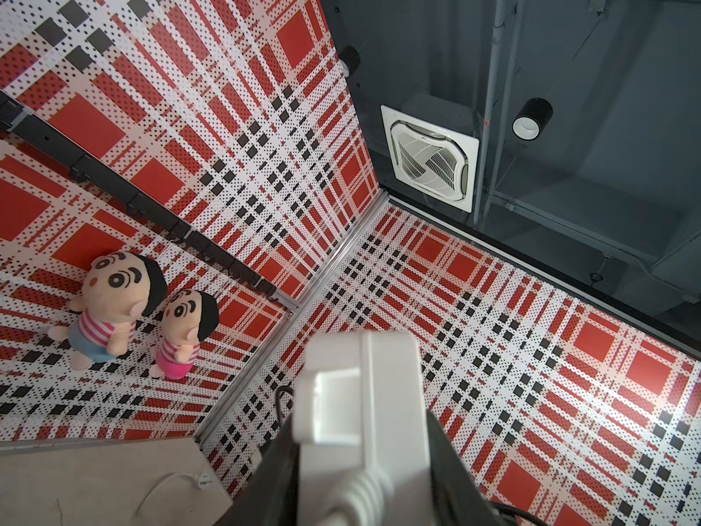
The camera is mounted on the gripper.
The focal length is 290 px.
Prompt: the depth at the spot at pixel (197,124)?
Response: 52.5 cm

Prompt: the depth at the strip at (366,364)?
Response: 7.6 cm

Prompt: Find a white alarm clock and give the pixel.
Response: white alarm clock not visible

